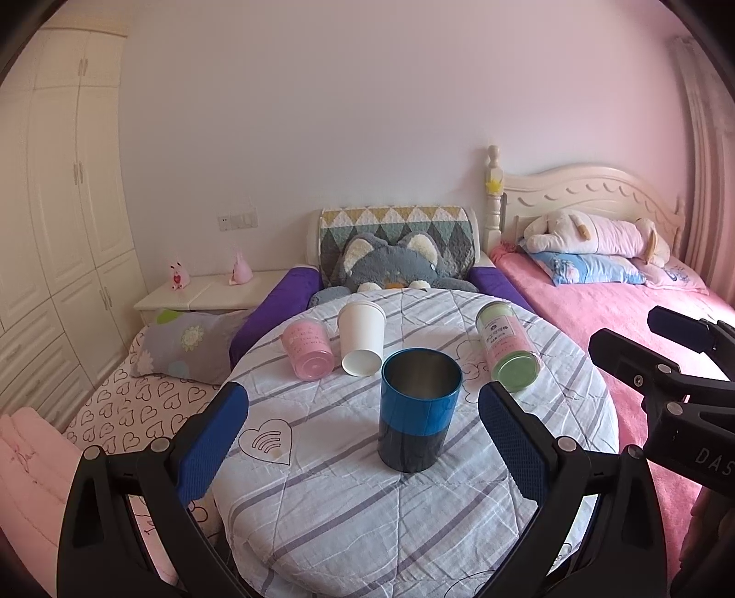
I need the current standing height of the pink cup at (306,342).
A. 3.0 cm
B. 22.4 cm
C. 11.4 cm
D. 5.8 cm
D
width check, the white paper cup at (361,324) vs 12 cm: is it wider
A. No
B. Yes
A
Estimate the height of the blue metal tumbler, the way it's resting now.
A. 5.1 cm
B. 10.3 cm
B
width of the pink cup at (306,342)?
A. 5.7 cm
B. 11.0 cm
A
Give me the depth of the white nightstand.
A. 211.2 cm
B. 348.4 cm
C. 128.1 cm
C
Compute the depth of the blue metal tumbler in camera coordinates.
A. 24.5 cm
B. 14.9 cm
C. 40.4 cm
A
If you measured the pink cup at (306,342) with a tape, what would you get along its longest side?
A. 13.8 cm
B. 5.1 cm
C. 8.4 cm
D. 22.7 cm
C
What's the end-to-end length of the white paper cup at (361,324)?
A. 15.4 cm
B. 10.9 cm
B
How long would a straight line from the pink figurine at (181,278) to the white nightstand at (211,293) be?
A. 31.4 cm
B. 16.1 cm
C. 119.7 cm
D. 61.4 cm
A
